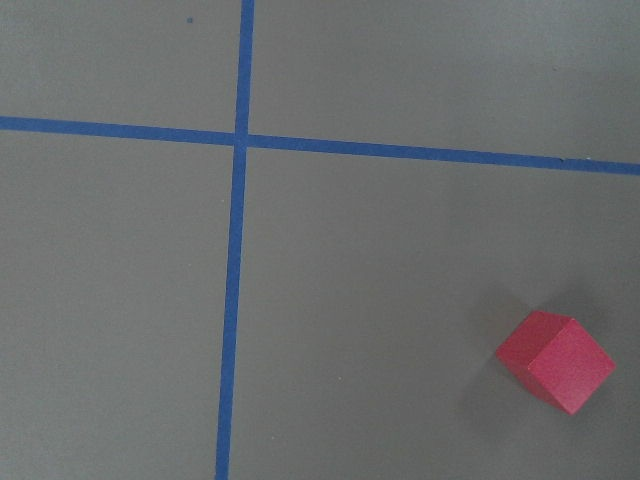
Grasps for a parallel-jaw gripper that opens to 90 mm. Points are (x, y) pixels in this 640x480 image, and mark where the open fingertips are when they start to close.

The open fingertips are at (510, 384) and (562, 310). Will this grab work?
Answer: Yes

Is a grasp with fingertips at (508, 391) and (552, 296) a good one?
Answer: Yes

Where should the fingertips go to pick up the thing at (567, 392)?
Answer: [[537, 302], [555, 411]]

